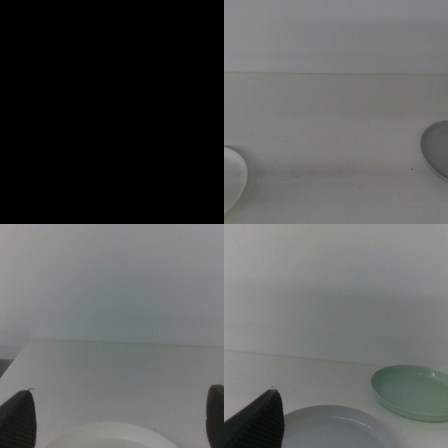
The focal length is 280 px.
The side-to-side move that centers the gripper on the grey bowl at (335, 426) is 36 millimeters to the left.
The grey bowl at (335, 426) lies at roughly 433 millimeters from the camera.
